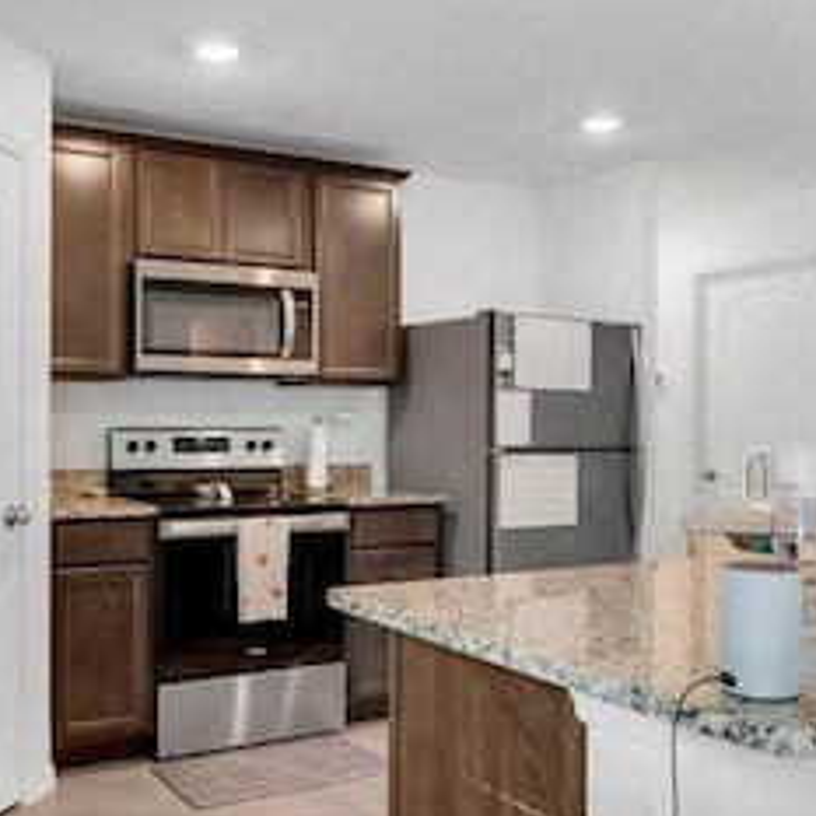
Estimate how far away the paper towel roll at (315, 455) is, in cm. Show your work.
Edges: (317, 418), (316, 492)
True size: about 31.1 cm
Apparent size = sqrt((317 - 316)^2 + (492 - 418)^2) = 74 px
Focal length: about 1120 px
Depth = focal length * true size / apparent size = 1120 * 31.1 / 74 = 470.7 cm
